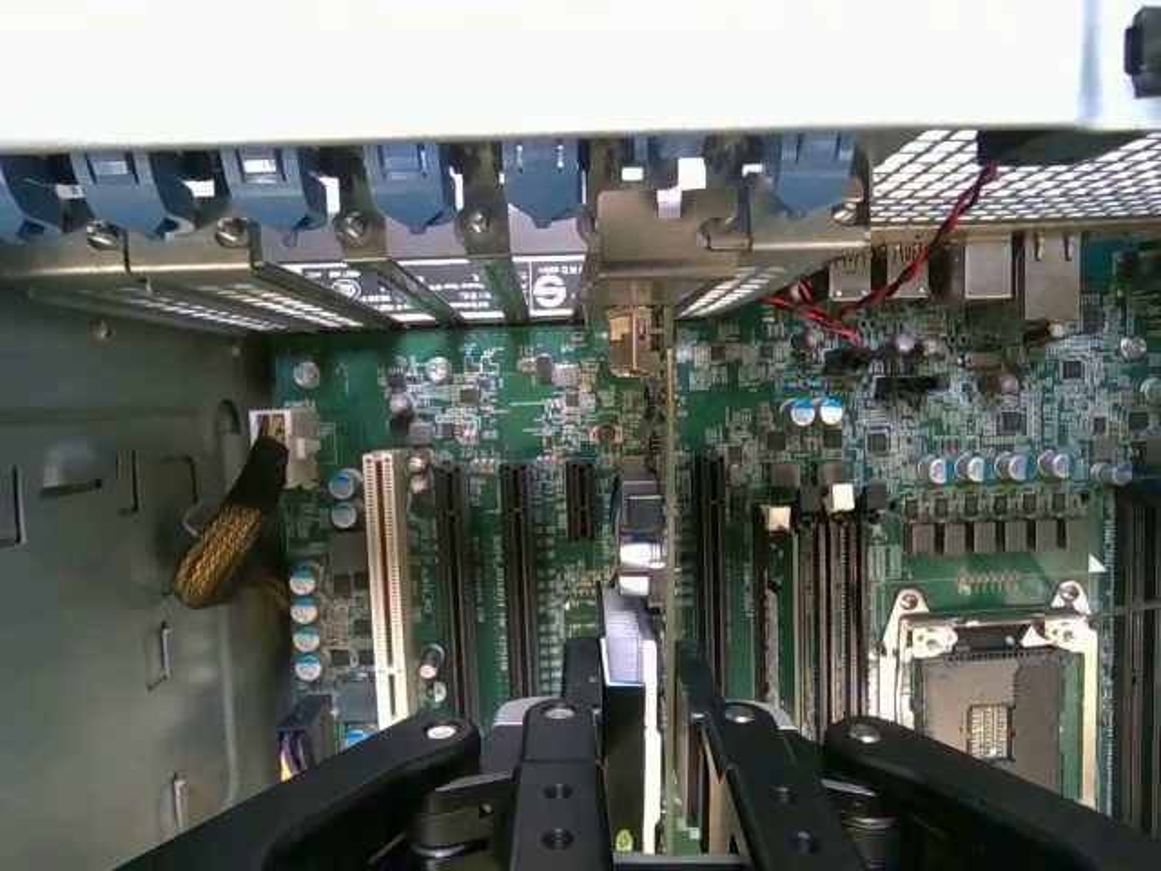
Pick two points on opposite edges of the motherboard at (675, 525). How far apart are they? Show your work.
Real size ~ 27.4 cm
Edge pixels: (287, 525), (1116, 525)
Size in pixels = 1116 - 287 = 829 px
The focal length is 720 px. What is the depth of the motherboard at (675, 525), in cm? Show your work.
Depth = focal length * real size / size in pixels = 720 * 27.4 / 829 = 23.8 cm
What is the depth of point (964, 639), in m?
0.236
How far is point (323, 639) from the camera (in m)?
0.228
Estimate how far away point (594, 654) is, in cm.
13.7
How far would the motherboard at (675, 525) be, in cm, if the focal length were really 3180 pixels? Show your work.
Depth = focal length * real size / size in pixels = 3180 * 27.4 / 829 = 105.1 cm
